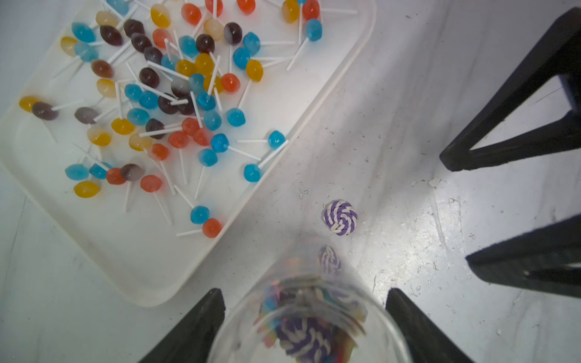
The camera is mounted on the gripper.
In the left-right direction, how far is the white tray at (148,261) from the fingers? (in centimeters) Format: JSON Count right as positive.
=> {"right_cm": -13.0}
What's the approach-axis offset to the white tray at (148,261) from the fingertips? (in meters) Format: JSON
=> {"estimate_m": 0.064}
